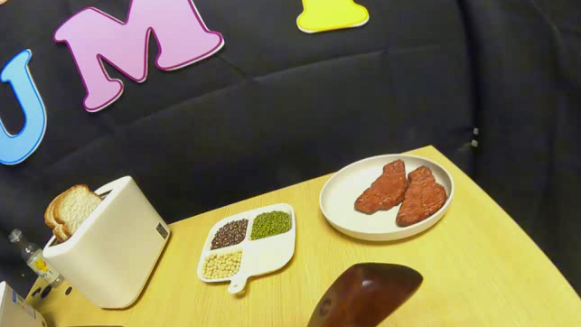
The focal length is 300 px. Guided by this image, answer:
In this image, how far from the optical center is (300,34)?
0.565 m

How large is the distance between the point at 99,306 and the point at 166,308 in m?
0.168

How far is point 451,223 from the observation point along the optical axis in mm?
322

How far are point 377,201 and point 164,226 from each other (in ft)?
1.316

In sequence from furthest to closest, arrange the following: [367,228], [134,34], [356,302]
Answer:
[134,34], [367,228], [356,302]

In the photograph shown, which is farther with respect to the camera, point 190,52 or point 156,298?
point 190,52

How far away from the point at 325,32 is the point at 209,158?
1.348 ft

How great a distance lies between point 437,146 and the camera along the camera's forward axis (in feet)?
2.328

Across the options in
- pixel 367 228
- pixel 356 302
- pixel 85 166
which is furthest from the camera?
pixel 85 166

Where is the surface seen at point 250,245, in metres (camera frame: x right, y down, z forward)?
(-0.060, 0.135, 0.407)

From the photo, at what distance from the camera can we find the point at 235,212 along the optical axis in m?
0.533

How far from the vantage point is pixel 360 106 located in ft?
2.112

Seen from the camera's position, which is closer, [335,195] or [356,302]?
[356,302]

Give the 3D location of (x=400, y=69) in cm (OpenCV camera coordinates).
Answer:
(25.1, -26.2, 61.7)

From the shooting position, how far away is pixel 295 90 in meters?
0.613

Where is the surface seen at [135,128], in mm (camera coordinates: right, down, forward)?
(-351, -104, 594)

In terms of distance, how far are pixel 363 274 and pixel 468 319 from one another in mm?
216

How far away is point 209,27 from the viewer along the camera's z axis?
1.749ft

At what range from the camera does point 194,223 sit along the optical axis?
54.8 cm

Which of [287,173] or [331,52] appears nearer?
[331,52]

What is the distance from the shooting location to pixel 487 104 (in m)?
0.632

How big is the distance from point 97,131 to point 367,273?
0.705 meters

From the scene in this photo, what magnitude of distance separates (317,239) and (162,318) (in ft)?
0.864
